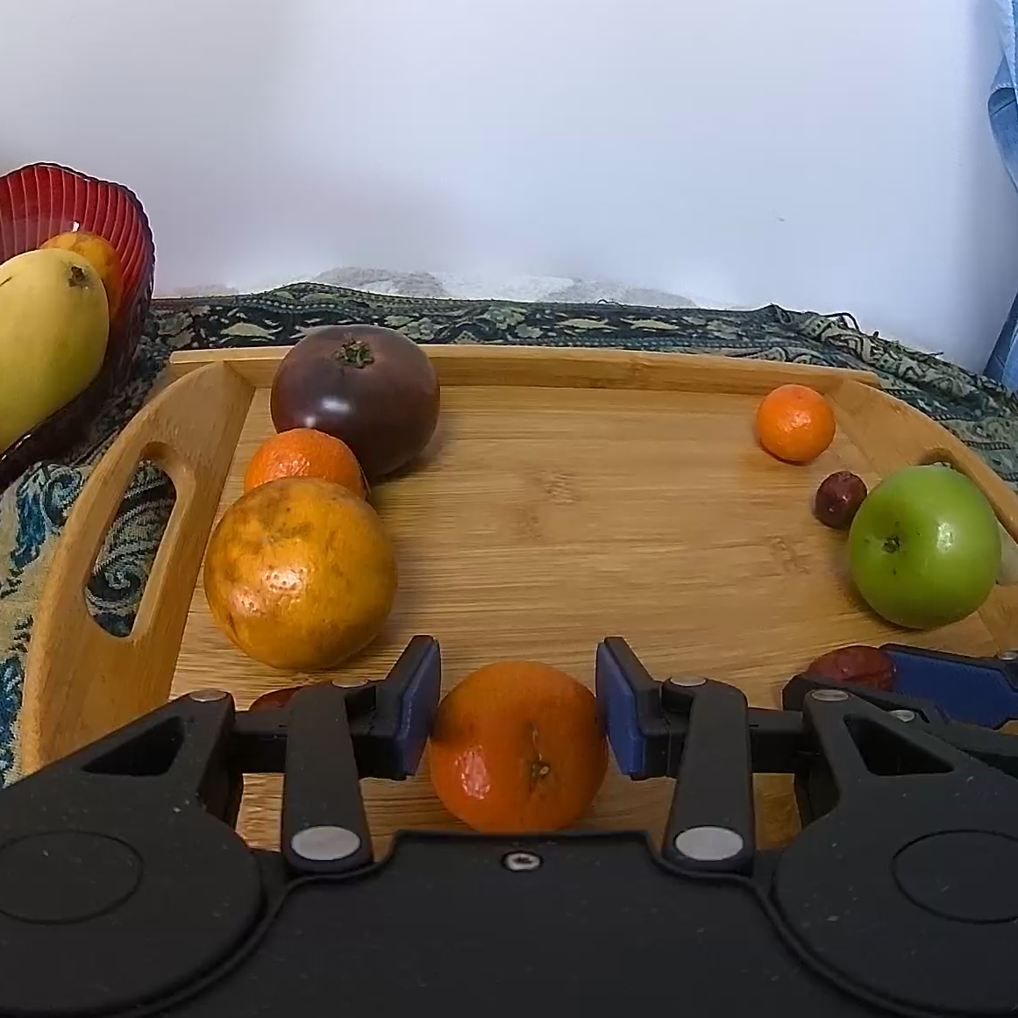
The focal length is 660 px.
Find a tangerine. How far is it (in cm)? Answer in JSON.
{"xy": [520, 744], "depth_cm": 12.3}
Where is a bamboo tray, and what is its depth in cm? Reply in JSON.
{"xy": [700, 382], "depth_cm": 32.1}
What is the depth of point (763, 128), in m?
0.44
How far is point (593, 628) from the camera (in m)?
0.20
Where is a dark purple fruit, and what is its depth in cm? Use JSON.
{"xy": [354, 399], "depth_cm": 22.3}
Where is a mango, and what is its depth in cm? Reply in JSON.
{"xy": [34, 346], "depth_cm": 21.3}
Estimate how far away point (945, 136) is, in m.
0.44
